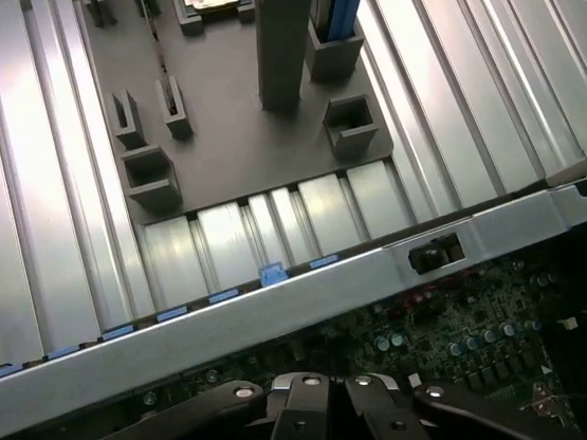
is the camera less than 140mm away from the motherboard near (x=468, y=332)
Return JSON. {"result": false}
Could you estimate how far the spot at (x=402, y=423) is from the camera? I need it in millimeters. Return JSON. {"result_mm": 86}
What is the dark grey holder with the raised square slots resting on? It is resting on a shiny, ridged metal surface.
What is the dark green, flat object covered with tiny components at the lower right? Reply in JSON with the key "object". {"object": "circuit board"}
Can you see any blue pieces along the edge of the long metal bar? Yes, there are several blue pieces along its edge.
